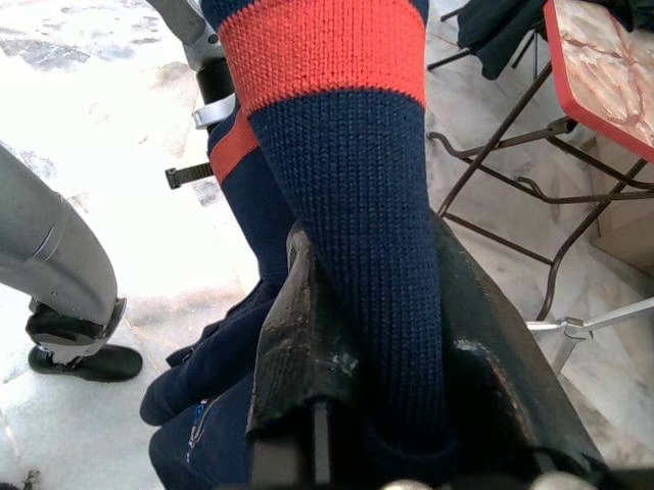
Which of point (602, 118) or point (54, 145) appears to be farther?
point (54, 145)

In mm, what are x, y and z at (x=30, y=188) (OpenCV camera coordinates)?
(-220, -39, 307)

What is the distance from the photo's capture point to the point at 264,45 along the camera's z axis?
6.1 cm

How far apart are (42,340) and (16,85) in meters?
0.785

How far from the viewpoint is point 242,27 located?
64 mm

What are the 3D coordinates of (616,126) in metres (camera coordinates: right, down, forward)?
(0.383, -0.150, 0.537)

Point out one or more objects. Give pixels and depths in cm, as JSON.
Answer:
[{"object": "knit fabric", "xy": [347, 153], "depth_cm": 5.7}]

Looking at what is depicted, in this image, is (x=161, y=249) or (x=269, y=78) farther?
(x=161, y=249)

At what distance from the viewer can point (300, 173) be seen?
6.0 cm

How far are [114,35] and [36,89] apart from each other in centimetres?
27.1

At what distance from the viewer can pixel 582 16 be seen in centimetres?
63.2

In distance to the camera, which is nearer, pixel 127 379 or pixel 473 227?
pixel 127 379

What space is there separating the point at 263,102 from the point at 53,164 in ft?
3.392

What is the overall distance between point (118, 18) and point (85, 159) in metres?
0.477

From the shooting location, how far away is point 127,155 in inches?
38.49

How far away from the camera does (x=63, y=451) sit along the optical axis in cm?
69.4

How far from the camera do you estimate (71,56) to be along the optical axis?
3.388ft

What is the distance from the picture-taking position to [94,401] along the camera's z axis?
29.10 inches
